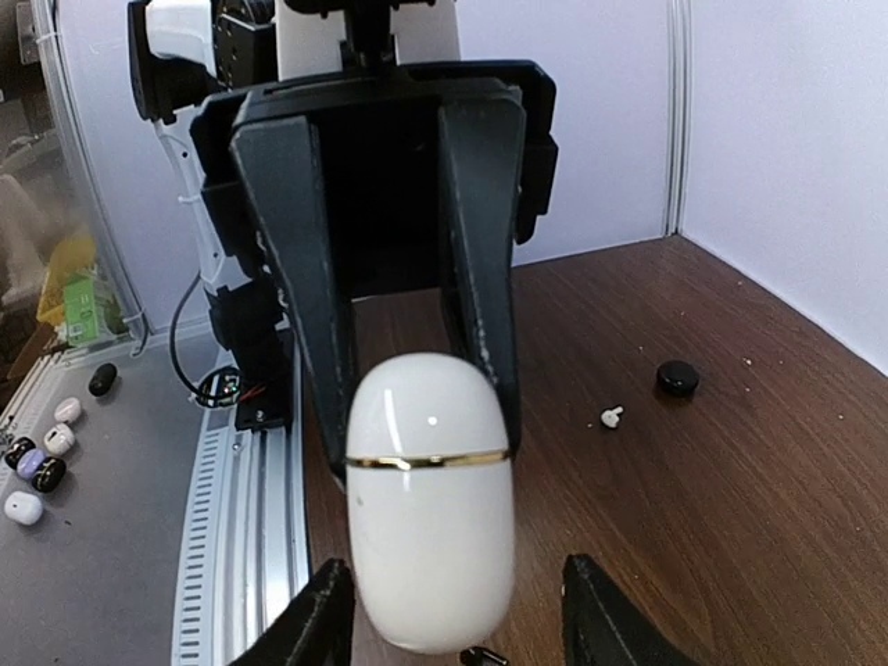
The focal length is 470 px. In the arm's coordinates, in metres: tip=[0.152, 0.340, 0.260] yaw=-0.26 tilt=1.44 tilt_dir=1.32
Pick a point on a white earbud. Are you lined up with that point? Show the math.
White earbud: pixel (430, 465)
Going straight down, the gripper lands at: (458, 582)
Offset right in the image ≈ 0.001 m
Offset up in the image ≈ -0.007 m (as if seen from straight overhead; perspective puts the point's pixel above the landing spot)
Image right, in the arm's axes = (cos(yaw), sin(yaw)) = (cos(-0.26), sin(-0.26)) = (0.966, -0.257)
Image up, in the arm's axes = (-sin(yaw), cos(yaw)) = (0.257, 0.966)
Move = offset right × image right + offset up × image up = 0.001 × (0.966, -0.257) + (-0.007) × (0.257, 0.966) = (-0.001, -0.007) m
New position = tip + move = (0.152, 0.340) + (-0.001, -0.007) = (0.151, 0.333) m
Distance to move = √((-0.001)² + (-0.007)²) = 0.007 m
Lined up (within 0.02 m)? 0.007 < 0.02, so yes
